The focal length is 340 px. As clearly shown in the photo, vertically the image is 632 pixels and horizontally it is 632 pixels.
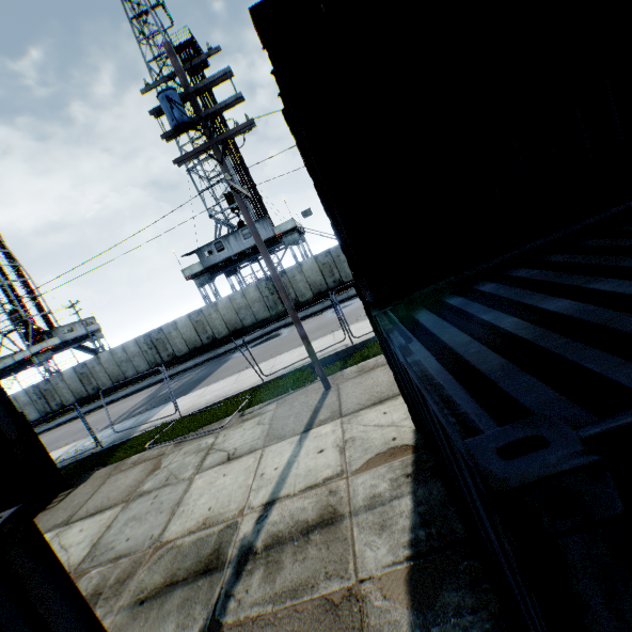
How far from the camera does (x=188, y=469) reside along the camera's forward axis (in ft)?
29.4

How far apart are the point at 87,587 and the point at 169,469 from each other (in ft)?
11.0

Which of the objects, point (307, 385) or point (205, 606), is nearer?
point (205, 606)

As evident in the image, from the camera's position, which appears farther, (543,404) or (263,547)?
(263,547)

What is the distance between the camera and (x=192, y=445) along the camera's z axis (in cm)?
1033

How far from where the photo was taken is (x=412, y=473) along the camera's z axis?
547cm

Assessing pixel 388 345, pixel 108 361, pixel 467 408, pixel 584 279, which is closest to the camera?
pixel 467 408

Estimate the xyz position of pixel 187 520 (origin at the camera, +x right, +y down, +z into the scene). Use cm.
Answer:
(-258, 410, 683)

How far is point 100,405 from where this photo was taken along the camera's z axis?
2527cm

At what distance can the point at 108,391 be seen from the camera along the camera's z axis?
28227 mm

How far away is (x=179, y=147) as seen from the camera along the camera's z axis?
3127cm

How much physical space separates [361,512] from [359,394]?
150 inches

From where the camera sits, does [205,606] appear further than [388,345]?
Yes

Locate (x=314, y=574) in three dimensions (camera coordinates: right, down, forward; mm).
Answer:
(-27, 3379, 4510)

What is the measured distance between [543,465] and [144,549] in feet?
26.0

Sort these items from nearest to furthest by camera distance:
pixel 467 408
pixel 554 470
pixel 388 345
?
1. pixel 554 470
2. pixel 467 408
3. pixel 388 345

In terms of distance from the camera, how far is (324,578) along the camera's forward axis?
14.5 ft

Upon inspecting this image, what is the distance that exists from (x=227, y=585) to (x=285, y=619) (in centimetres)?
124

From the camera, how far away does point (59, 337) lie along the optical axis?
38445mm

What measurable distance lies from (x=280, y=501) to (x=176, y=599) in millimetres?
2002

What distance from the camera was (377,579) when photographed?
411 centimetres

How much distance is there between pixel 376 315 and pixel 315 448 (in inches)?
197

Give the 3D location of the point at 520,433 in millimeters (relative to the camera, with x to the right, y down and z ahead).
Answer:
(645, 373, 1105)
